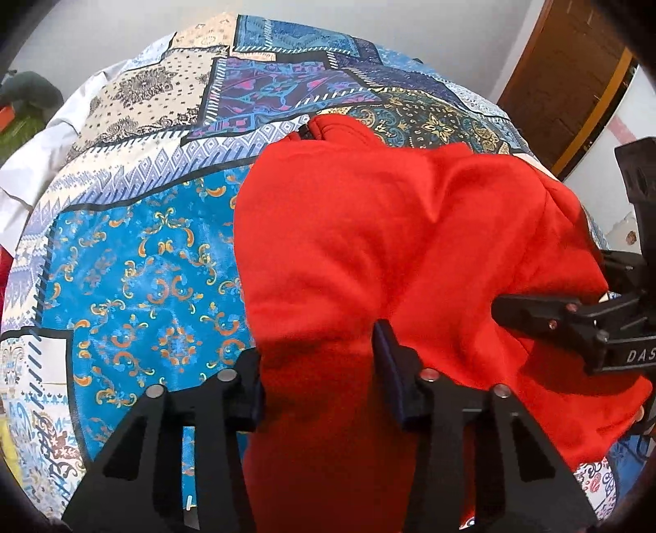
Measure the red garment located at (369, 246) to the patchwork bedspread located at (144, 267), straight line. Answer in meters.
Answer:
approximately 0.171 meters
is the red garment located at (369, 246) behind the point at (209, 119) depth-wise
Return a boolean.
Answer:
false
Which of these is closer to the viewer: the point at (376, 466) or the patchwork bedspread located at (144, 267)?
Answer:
the point at (376, 466)
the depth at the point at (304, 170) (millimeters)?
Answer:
approximately 123 millimeters
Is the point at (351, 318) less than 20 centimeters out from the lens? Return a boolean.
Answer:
true
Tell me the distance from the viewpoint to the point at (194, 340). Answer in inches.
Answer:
approximately 6.3 inches
